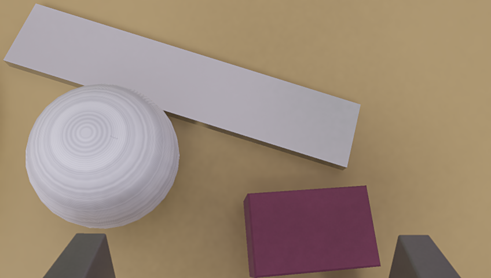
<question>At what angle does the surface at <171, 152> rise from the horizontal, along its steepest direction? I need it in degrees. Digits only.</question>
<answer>69</answer>
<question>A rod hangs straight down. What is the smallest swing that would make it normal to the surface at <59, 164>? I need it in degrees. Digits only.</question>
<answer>24</answer>
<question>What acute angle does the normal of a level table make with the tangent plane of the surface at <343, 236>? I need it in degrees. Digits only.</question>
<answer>90</answer>
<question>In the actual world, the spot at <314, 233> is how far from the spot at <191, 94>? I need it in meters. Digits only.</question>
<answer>0.09</answer>
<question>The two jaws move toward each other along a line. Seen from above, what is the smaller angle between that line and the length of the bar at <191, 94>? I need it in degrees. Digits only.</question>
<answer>16</answer>
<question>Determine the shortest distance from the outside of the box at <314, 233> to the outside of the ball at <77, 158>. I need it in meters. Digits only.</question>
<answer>0.03</answer>
